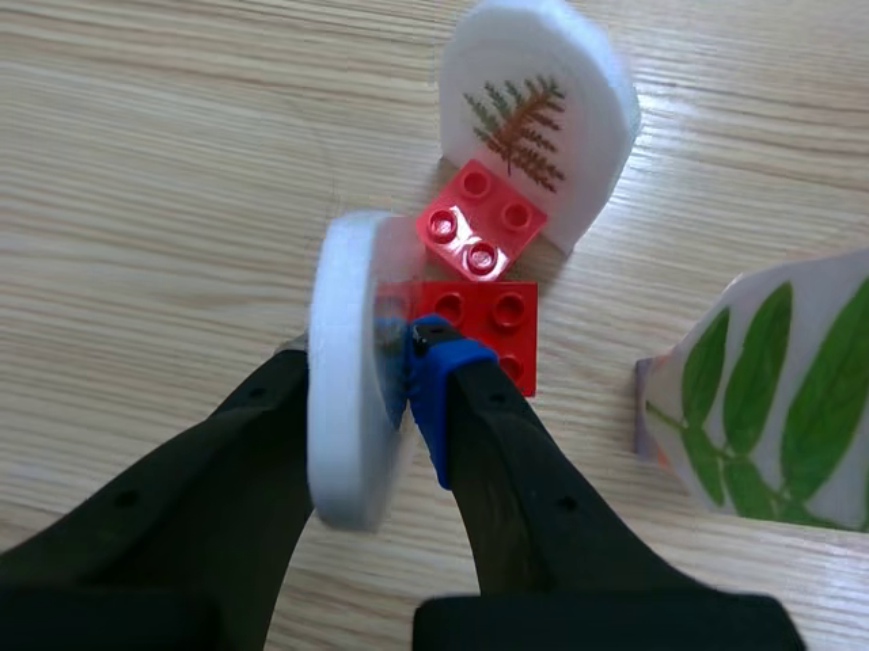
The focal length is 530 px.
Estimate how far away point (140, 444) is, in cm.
18.5
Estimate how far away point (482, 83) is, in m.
0.14
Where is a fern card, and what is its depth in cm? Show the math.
Position in the image: (752, 407)
Opposite edges: (752, 275), (752, 517)
Size in the image = 517 - 275 = 242 px
True size ≈ 5.4 cm
Distance = focal length · true size / size in the image = 530 · 5.4 / 242 = 11.8 cm
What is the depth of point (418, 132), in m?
0.20
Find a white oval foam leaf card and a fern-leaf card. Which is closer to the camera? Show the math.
White oval foam leaf card: pixel (370, 263), depth ≈ 8.4 cm
Fern-leaf card: pixel (538, 95), depth ≈ 12.6 cm
Compare the depths: 8.4 < 12.6
Answer: white oval foam leaf card
